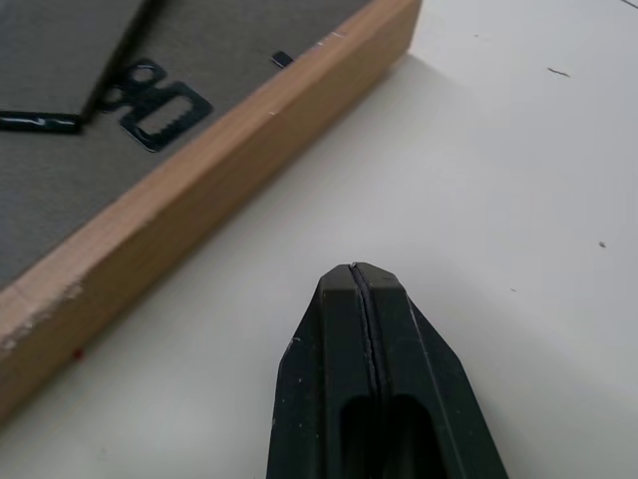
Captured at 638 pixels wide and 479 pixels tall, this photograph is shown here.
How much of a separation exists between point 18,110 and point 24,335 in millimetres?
62

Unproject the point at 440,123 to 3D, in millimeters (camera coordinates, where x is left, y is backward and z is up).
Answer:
(-42, -131, 39)

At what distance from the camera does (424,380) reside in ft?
0.200

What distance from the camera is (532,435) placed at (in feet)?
0.281

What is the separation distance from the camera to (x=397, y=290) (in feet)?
0.245

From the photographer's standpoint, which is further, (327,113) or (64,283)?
(327,113)

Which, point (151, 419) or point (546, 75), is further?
point (546, 75)

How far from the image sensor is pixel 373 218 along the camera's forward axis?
0.114m

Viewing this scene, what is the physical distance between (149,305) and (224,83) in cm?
6.4

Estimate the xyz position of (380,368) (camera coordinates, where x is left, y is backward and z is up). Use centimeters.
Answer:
(-1.1, -6.2, -2.0)

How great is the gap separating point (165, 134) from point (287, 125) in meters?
0.032

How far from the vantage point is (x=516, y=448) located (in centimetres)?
8.4

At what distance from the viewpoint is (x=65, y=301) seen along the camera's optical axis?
0.079m

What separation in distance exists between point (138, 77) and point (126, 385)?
0.083 metres

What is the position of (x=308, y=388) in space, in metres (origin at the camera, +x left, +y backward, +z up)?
(0.001, -0.061, -0.023)

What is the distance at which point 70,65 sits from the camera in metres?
0.110

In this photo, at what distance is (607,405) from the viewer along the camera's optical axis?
0.090 m

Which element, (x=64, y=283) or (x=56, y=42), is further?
(x=56, y=42)

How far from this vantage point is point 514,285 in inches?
4.04

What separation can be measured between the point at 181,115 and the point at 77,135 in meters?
0.027
